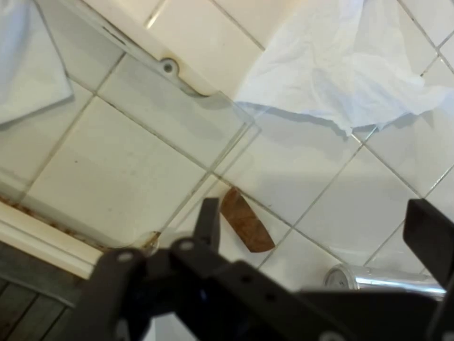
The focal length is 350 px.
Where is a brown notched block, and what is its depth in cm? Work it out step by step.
Position in the image: (238, 213)
Edge pixels: (225, 195), (265, 251)
Span in the image = √((265 − 225)² + (251 − 195)²) = 69 px
Actual span ≈ 6.8 cm
Depth = focal length × actual span / span in the image = 350 × 6.8 / 69 = 34.5 cm
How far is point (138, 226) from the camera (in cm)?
31.6
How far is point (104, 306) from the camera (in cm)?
8.7
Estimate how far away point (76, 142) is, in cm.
27.8
